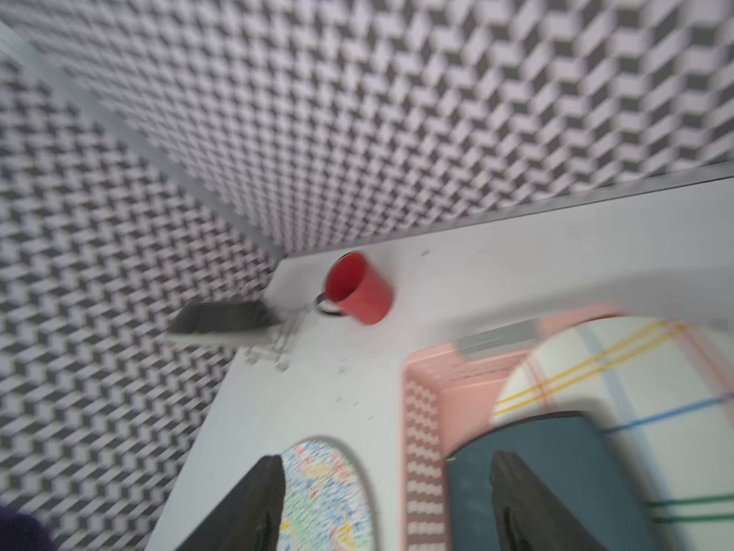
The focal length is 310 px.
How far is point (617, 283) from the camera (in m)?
0.336
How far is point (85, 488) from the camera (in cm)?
53.9
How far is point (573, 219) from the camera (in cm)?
40.1
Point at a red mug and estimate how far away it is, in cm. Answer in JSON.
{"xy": [359, 291], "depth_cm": 45.6}
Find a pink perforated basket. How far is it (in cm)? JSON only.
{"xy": [451, 383], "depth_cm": 35.4}
